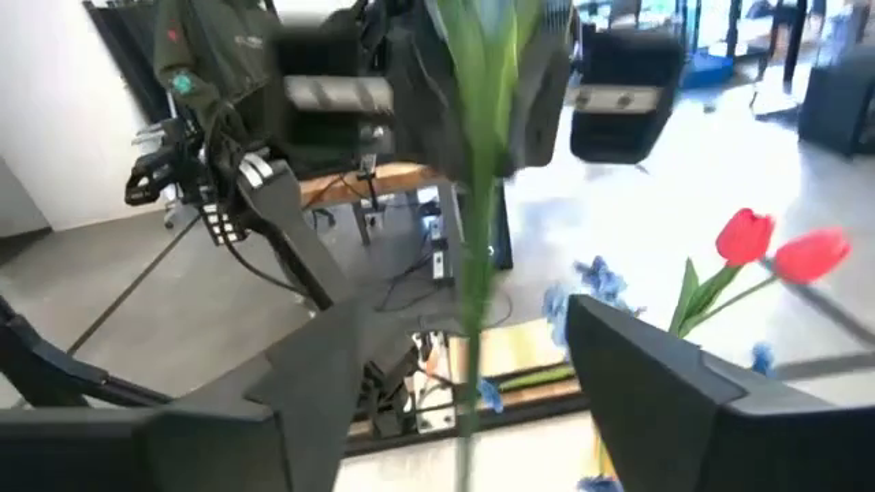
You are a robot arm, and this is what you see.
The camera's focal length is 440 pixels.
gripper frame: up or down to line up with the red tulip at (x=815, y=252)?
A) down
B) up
A
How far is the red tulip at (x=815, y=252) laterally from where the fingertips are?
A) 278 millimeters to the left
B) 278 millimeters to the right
B
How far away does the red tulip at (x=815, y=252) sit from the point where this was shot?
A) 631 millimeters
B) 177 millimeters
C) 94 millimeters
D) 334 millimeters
D
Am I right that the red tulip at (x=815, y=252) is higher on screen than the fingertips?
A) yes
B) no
A
